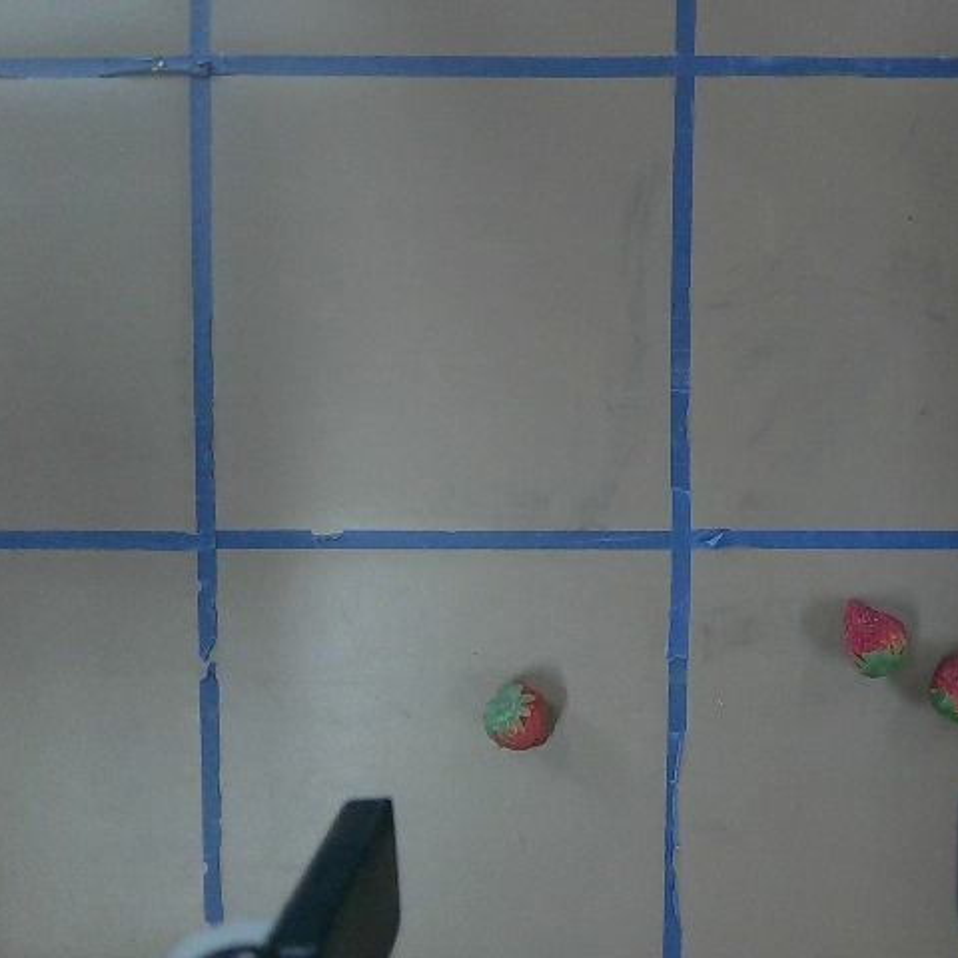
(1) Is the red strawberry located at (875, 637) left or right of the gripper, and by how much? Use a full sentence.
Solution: The horizontal offset in the image from the tool tip to the red strawberry located at (875, 637) is 11.7 centimetres to the right.
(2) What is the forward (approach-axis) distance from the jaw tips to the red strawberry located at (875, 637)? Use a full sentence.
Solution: Measured along the approach axis, the fingertips are short of the red strawberry located at (875, 637) by 28.6 centimetres.
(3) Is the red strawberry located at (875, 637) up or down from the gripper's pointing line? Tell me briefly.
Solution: Go down.
